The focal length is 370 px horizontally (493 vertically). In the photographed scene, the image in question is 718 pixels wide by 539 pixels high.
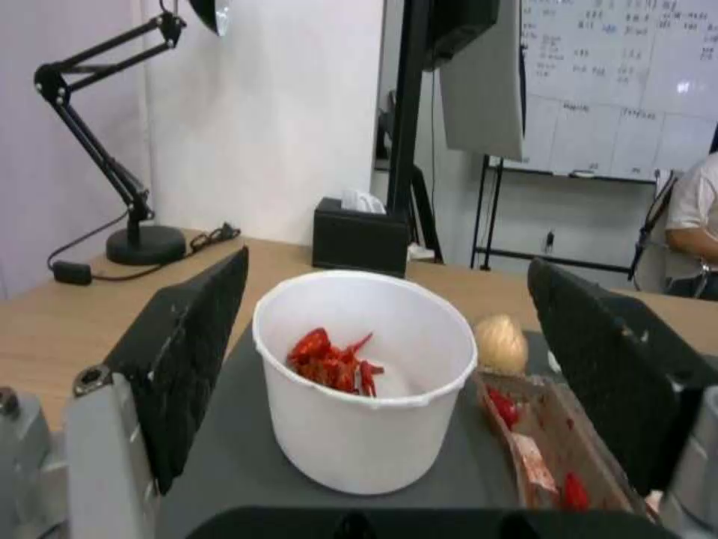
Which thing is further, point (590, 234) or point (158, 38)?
point (590, 234)

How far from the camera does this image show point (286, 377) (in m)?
0.291

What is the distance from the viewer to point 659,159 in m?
2.716

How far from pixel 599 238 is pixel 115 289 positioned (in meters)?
3.419

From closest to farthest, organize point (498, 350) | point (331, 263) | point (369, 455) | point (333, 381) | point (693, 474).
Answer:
1. point (693, 474)
2. point (369, 455)
3. point (333, 381)
4. point (498, 350)
5. point (331, 263)

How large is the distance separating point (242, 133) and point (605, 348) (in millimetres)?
850

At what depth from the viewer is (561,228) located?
3002mm

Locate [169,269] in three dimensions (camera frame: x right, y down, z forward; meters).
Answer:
(-0.356, -0.003, 0.678)

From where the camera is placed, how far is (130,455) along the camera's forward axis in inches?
2.52

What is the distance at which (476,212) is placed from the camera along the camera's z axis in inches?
119.80

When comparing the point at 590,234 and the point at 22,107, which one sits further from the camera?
the point at 590,234

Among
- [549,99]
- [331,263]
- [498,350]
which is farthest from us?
[549,99]

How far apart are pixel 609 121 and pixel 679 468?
3278 mm

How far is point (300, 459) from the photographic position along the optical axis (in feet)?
1.062

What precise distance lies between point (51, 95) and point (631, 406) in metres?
0.869

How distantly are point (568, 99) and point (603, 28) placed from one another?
1.283 feet

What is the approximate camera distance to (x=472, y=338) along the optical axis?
0.363m

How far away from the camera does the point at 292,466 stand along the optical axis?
0.340m

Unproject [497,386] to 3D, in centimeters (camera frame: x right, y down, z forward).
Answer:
(17.2, 10.7, 44.8)

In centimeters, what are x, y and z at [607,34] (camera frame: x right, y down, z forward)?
(175.0, -124.3, 252.2)

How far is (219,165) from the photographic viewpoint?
84.9cm

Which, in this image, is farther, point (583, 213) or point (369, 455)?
point (583, 213)

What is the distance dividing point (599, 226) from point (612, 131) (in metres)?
0.594
